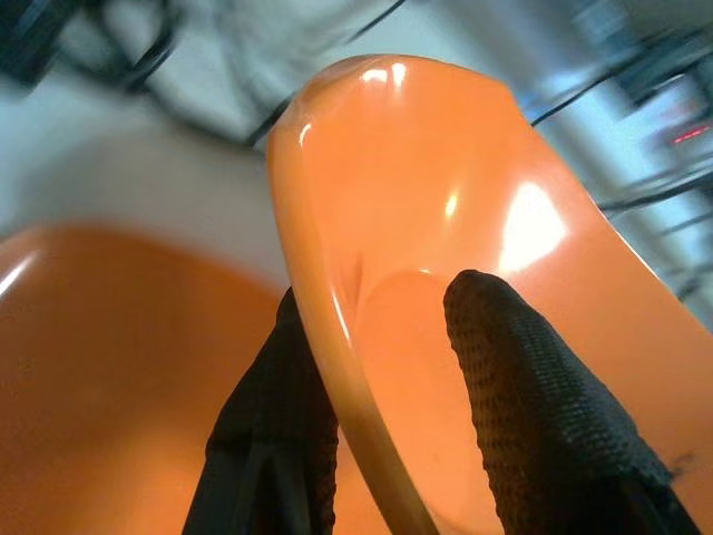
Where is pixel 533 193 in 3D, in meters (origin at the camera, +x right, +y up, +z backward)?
(0.075, 0.033, -0.191)

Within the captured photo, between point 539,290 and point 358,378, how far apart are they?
0.503ft

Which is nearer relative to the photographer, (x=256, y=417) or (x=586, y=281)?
(x=256, y=417)

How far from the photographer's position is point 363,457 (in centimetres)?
5.7

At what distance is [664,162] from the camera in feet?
1.48

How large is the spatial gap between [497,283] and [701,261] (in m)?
0.49

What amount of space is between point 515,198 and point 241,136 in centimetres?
25.3

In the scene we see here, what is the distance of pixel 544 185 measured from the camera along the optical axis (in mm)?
191

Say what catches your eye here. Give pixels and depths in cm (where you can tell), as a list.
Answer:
- plate (100,369)
- bowl (524,246): 19.3 cm

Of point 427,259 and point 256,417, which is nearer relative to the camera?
point 256,417

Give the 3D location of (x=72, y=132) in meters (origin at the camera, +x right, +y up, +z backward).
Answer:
(-0.150, 0.073, -0.232)

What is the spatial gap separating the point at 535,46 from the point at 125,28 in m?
0.34

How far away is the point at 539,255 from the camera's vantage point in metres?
0.20

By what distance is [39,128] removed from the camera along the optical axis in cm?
21.6

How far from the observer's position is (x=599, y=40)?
35.7 centimetres

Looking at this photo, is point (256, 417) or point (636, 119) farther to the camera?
point (636, 119)

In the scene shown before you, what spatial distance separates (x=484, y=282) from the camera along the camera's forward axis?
0.09 m

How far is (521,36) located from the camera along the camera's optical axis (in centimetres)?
40.2
